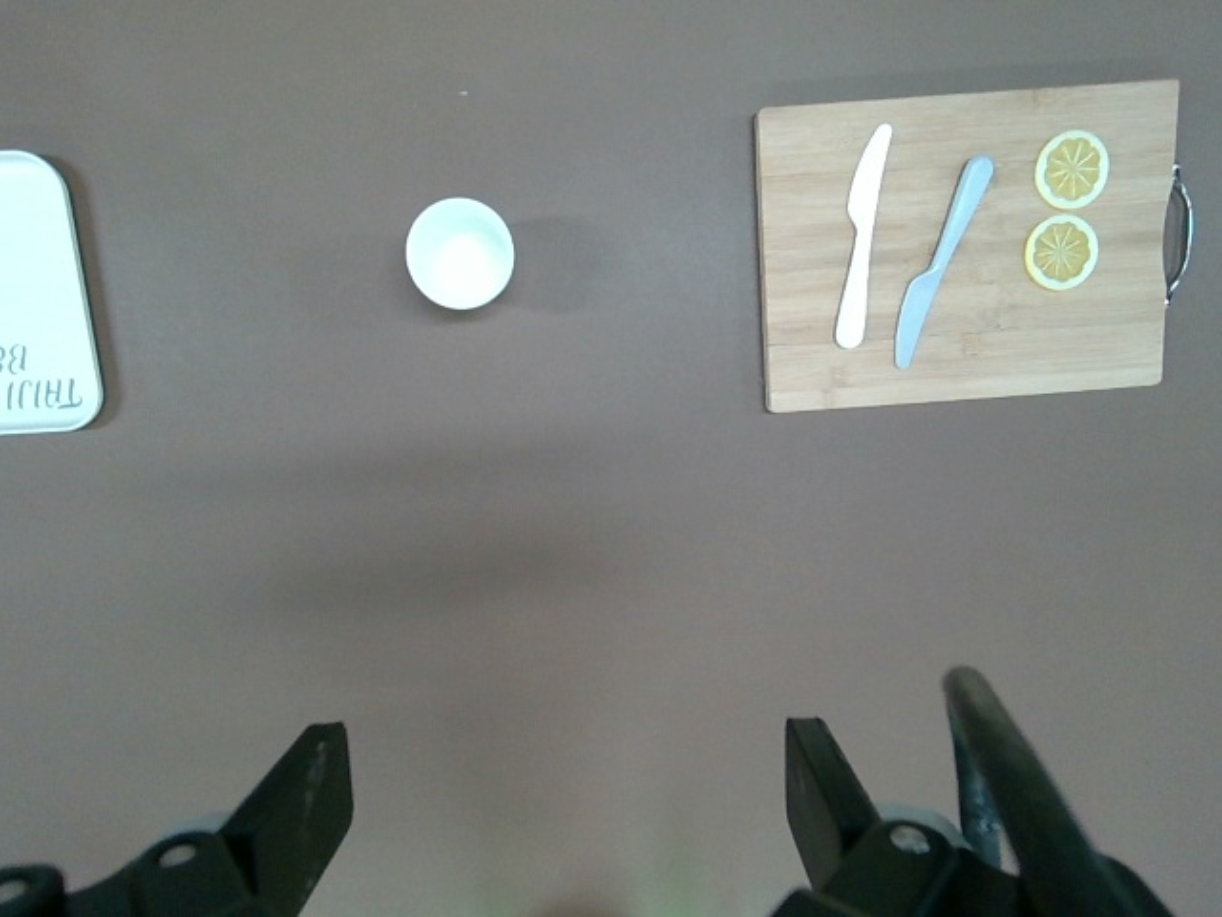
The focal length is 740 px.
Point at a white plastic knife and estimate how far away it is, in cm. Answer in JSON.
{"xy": [867, 180], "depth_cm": 57.7}
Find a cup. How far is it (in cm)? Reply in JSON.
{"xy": [461, 243], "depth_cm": 54.0}
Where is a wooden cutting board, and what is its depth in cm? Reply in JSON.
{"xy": [999, 335], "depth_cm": 60.3}
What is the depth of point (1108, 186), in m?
0.583
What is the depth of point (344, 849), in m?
0.686
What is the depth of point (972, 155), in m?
0.578
